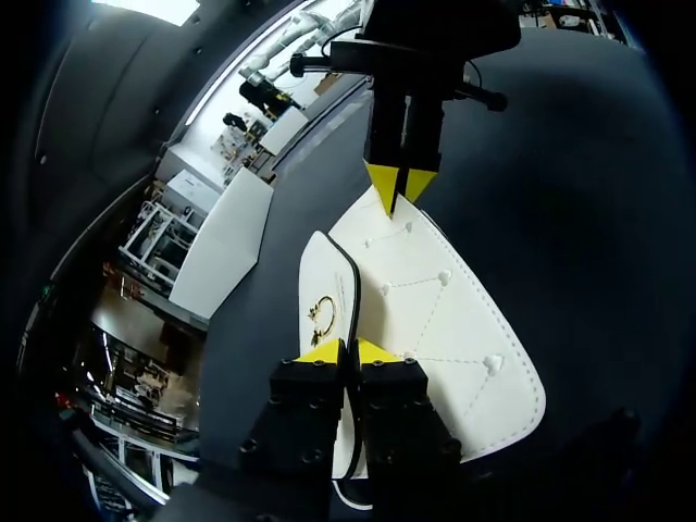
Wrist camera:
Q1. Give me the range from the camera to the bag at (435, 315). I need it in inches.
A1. about 4.1 inches

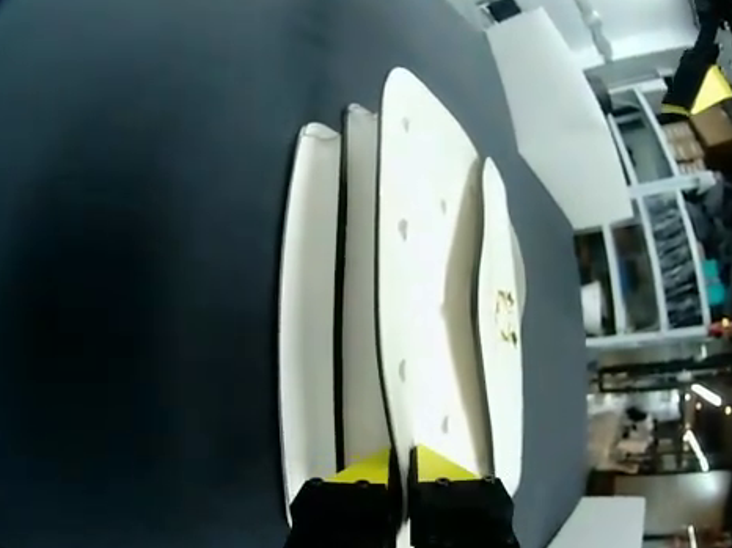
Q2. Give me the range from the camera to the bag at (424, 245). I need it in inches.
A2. about 5.0 inches

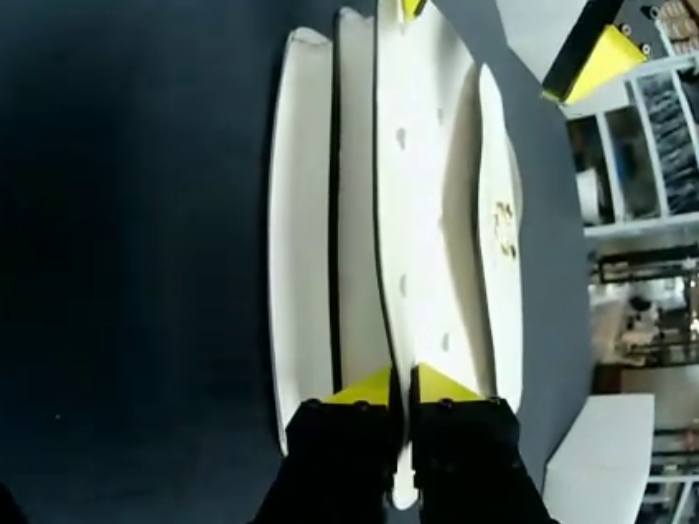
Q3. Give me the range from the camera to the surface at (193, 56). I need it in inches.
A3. about 4.6 inches

